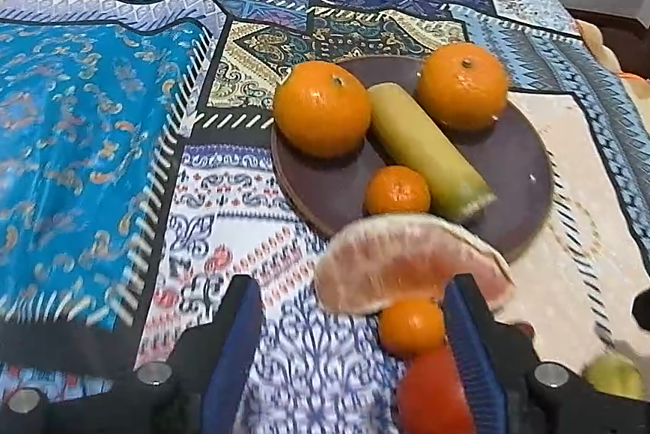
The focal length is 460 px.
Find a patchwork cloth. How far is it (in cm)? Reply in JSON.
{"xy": [17, 151], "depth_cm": 22.6}
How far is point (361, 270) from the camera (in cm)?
22.2
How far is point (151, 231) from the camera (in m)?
0.237
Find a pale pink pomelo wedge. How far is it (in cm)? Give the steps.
Pixel: (410, 262)
Endpoints: (409, 213), (415, 296)
Span in pixels = √((415 − 409)² + (296 − 213)²) = 83 px
True span ≈ 4.2 cm
Depth = focal length × true span ÷ span in pixels = 460 × 4.2 ÷ 83 = 23.3 cm
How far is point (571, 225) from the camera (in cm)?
30.6
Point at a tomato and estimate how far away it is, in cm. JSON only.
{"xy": [433, 396], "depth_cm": 17.5}
